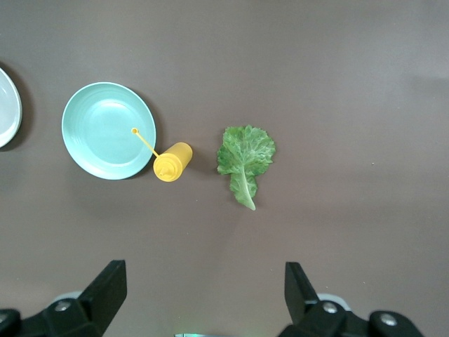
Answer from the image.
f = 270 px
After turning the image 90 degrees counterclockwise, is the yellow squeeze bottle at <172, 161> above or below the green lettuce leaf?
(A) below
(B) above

(A)

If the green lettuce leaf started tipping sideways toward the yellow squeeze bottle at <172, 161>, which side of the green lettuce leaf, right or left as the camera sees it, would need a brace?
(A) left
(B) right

(A)

